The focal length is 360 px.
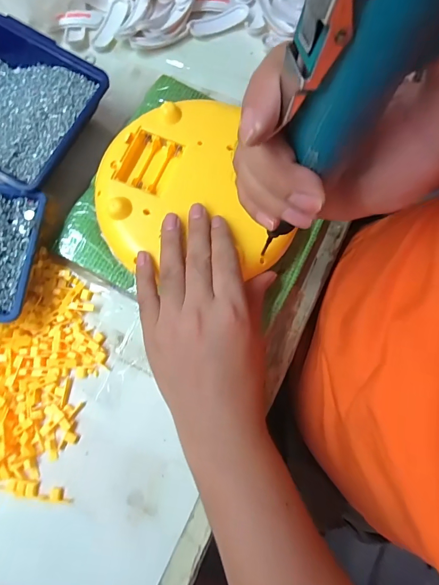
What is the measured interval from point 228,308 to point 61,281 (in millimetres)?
171

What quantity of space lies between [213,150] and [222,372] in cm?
19.1

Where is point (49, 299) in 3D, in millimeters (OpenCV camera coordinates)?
(-160, 6, 319)

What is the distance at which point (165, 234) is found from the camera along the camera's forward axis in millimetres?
277

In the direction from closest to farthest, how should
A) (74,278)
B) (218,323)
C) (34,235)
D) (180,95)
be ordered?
1. (218,323)
2. (34,235)
3. (74,278)
4. (180,95)

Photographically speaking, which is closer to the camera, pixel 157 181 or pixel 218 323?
pixel 218 323

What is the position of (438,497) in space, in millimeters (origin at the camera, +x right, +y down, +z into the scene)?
(113, 108, 216)

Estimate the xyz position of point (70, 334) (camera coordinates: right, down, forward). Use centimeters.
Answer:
(-13.6, 3.7, 31.2)

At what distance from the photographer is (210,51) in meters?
0.400

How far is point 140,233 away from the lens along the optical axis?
11.48 inches

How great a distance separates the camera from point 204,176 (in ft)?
1.012

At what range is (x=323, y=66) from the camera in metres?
0.120

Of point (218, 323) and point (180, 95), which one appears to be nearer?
point (218, 323)

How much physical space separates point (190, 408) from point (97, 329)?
12.5 cm

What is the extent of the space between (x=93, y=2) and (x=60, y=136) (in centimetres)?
22.7

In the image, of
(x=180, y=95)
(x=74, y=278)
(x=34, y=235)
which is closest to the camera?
(x=34, y=235)

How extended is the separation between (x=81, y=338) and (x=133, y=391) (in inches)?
2.58

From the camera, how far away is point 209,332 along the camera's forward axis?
0.246 m

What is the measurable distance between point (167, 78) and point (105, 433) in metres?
0.359

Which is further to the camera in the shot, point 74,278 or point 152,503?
point 74,278

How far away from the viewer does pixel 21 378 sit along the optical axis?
0.977 ft

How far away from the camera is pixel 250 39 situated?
404 mm

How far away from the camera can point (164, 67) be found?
0.390 metres
